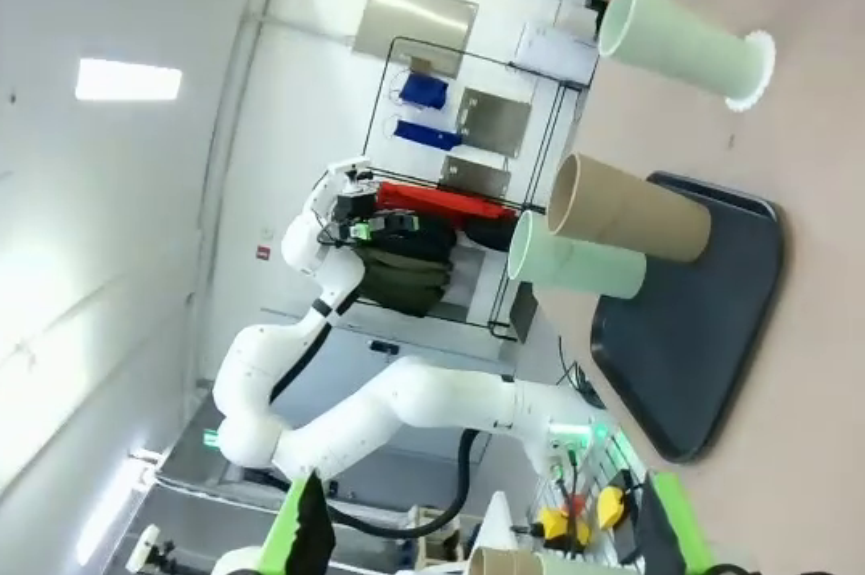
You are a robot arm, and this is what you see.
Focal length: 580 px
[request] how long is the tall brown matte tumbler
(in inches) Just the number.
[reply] 6.6
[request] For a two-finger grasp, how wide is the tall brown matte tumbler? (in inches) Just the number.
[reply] 2.7
